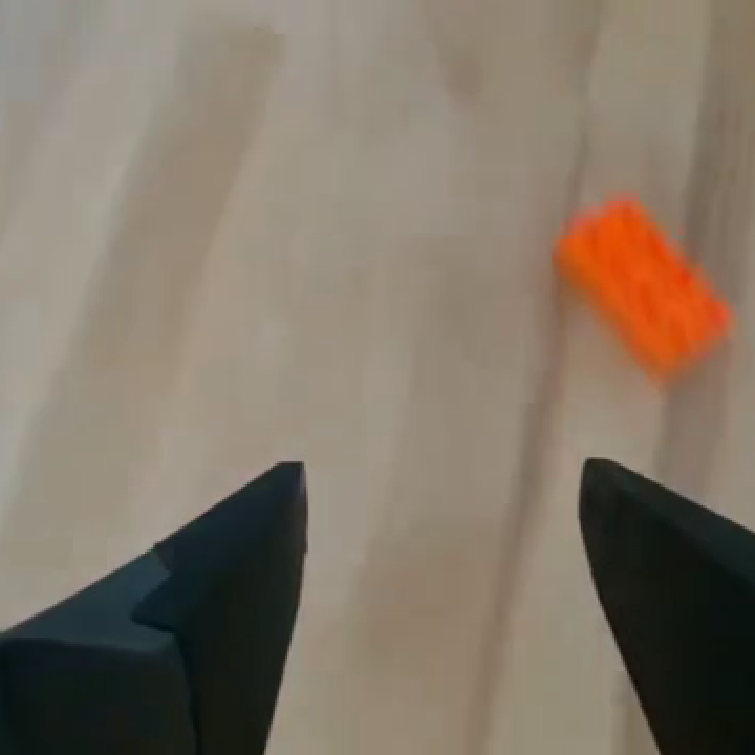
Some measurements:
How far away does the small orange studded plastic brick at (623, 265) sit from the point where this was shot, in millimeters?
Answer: The depth is 250 millimeters.
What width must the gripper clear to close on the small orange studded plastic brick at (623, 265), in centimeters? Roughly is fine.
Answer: My estimate is 3 centimeters.
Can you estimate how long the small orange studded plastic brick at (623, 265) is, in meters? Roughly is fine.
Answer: Approximately 0.07 meters.
